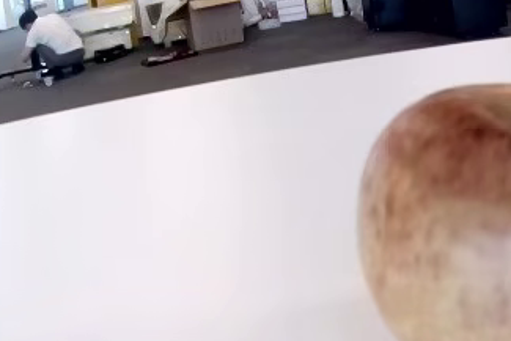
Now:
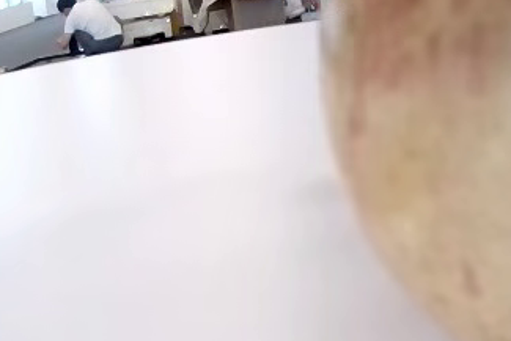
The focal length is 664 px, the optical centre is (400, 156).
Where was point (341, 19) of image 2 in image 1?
[372, 231]
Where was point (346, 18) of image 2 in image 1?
[375, 232]
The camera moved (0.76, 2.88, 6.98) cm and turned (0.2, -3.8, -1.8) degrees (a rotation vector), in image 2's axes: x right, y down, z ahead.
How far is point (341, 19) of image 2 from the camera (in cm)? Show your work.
In image 1: (372, 231)
Lens distortion: small
Without the rotation = (372, 231) rotated by (-0.2, 3.8, 1.8) degrees = (414, 233)
Parallax in y = 233 − 19 = 214 px
Pixels from centre = 233 − 156 = 77 px
Depth = (focal length × move down − pixels from centre × move ahead) ÷ parallax = (664 × 2.88 − 77 × 6.98) ÷ 214 = (1912.32 − 537.46) ÷ 214 = 1374.86 ÷ 214 = 6.4 cm
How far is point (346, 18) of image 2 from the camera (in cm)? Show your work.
In image 1: (375, 232)
Lens distortion: small
Without the rotation = (375, 232) rotated by (-0.2, 3.8, 1.8) degrees = (417, 234)
Parallax in y = 234 − 18 = 216 px
Pixels from centre = 234 − 156 = 78 px
Depth = (focal length × move down − pixels from centre × move ahead) ÷ parallax = (664 × 2.88 − 78 × 6.98) ÷ 216 = (1912.32 − 544.44) ÷ 216 = 1367.88 ÷ 216 = 6.3 cm
